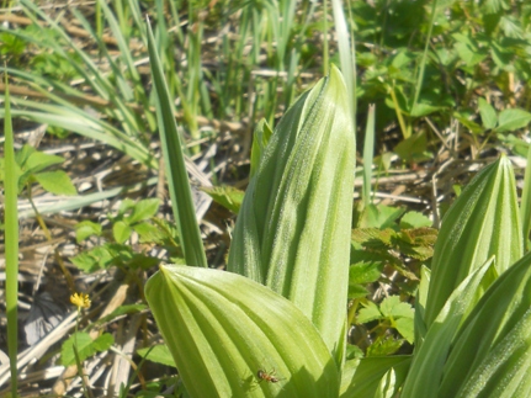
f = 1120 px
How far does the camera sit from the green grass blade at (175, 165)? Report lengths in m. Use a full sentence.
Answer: In camera coordinates, the green grass blade at (175, 165) has a depth of 0.444 m.
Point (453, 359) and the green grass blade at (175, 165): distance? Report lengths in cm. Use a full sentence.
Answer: In the real scene, point (453, 359) and the green grass blade at (175, 165) are separated by 15.6 cm, point to point.
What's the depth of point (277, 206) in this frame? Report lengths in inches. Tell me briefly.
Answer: Point (277, 206) sits 15.6 in from the camera.
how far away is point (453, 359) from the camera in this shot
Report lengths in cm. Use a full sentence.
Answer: Seen from the camera, point (453, 359) lies at a depth of 35.6 cm.
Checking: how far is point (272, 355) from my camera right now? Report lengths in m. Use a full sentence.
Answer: Seen from the camera, point (272, 355) lies at a depth of 0.370 m.
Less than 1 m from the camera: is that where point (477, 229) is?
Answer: yep
